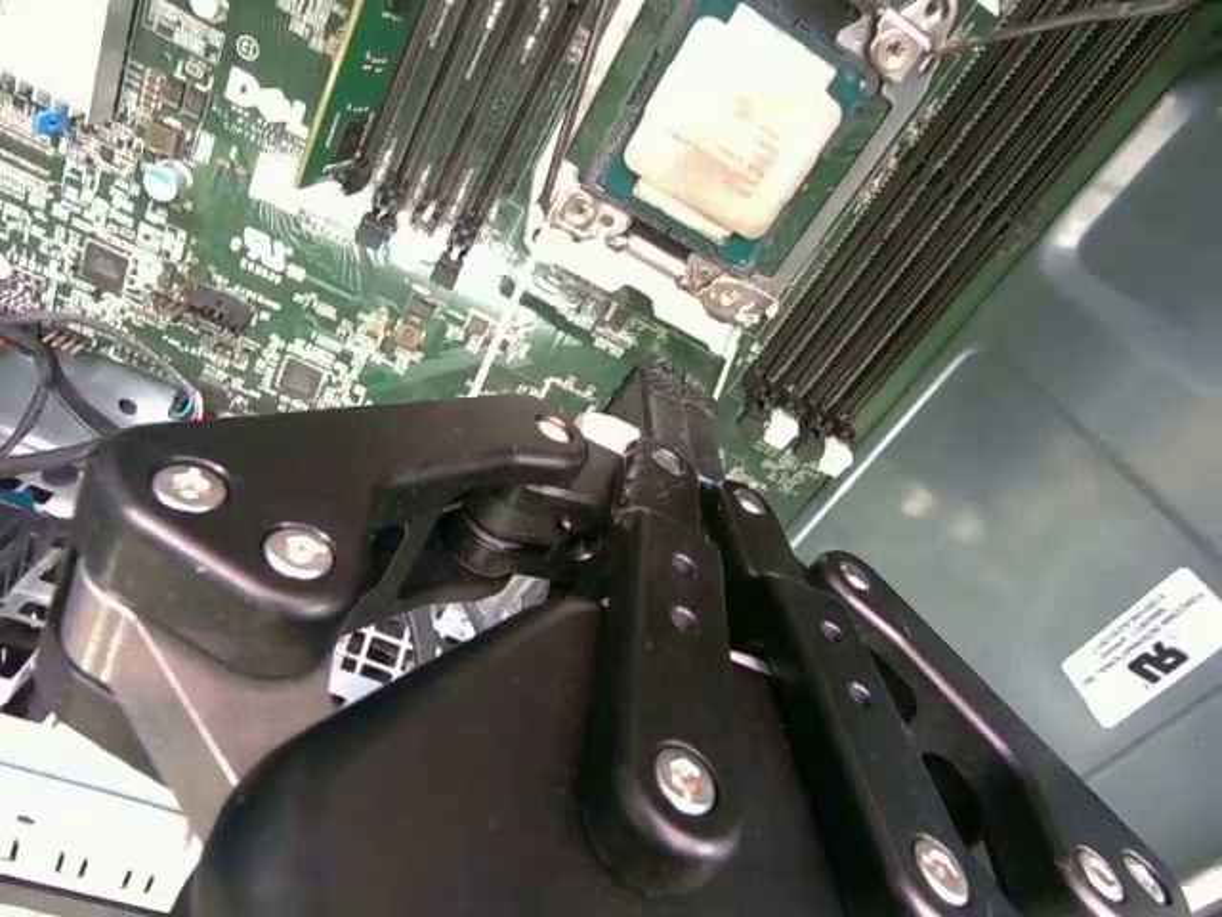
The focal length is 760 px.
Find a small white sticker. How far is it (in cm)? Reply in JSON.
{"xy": [1169, 631], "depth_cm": 13.6}
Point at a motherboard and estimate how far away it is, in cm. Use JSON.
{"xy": [379, 199], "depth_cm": 19.0}
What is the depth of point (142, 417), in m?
0.248
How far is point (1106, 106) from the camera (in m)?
0.187
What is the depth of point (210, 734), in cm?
6.1
